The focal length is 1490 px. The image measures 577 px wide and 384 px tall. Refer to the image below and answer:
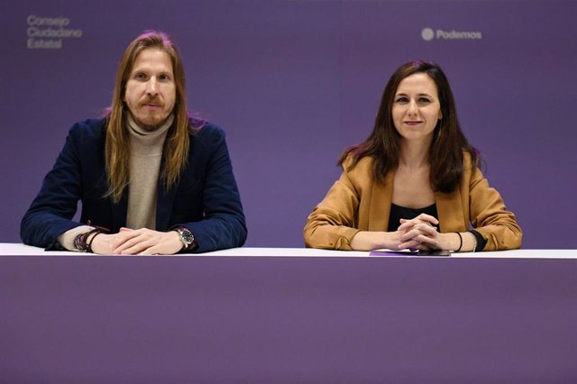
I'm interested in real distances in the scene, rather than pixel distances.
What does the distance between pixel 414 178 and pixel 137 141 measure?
1.00m

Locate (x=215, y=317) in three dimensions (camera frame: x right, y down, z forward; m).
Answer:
(-0.17, 0.30, 3.56)

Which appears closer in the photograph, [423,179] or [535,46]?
[423,179]

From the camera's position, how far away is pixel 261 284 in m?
3.56

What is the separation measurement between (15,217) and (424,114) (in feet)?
14.1

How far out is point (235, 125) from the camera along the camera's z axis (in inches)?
346

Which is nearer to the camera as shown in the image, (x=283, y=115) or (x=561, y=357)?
(x=561, y=357)

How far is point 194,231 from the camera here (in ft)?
13.1

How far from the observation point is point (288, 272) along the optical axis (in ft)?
11.7

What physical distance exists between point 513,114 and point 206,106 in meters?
1.81

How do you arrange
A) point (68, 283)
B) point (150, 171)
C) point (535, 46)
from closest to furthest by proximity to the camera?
point (68, 283) < point (150, 171) < point (535, 46)

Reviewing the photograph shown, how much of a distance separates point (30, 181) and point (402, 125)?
419 centimetres

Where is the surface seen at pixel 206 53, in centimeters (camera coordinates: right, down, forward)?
(-49, -81, 876)

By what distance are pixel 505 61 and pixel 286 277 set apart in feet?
17.6

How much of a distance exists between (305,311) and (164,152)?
4.63 feet

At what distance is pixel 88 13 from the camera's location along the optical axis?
870 centimetres

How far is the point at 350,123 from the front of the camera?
872 centimetres

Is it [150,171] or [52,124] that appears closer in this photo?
[150,171]

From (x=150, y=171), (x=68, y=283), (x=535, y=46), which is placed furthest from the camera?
(x=535, y=46)

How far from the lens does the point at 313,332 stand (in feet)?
11.7

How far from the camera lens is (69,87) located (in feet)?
28.7

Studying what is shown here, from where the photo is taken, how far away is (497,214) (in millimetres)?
4895

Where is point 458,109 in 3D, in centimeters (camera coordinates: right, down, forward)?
(100, -48, 872)
